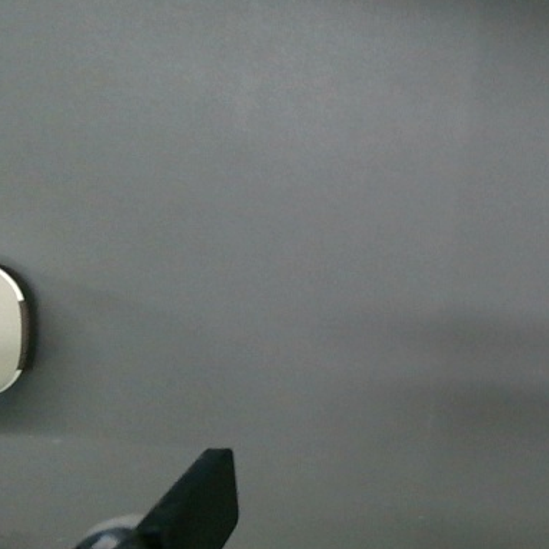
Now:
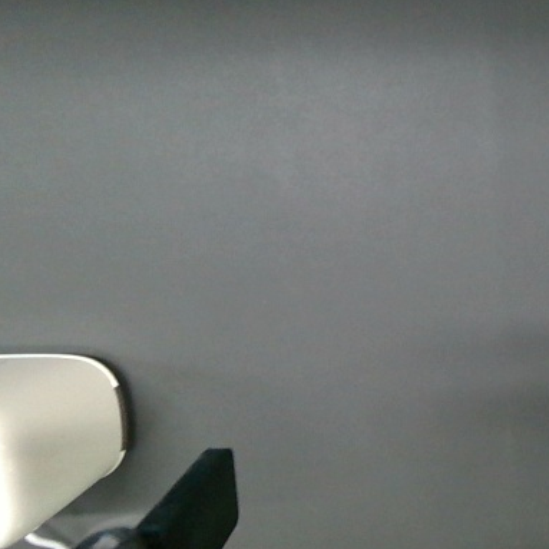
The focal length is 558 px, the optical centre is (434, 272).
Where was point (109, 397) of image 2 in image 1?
[15, 313]
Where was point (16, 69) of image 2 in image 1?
out of view
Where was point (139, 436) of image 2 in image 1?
[39, 356]
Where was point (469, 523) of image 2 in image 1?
[377, 493]
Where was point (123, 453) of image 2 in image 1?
[19, 373]
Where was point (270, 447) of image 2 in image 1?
[183, 389]
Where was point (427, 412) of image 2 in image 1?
[353, 376]
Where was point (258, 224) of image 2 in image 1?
[207, 153]
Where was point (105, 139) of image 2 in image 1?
[47, 28]
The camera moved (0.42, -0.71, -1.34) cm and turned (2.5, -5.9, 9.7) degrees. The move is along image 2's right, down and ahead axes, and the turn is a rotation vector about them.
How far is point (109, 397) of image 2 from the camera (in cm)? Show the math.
Match in image 1: (15, 313)
Lens distortion: small
Corrected for the turn = (15, 313) rotated by (-2.5, 5.9, -9.7) degrees = (110, 395)
Disparity in y = 395 − 397 = -2 px, too small to triangulate
Depth by eye ≈ 56.0 cm
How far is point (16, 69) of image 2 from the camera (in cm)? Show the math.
Match in image 1: out of view, so can't triangulate
Depth by eye ≈ 55.0 cm
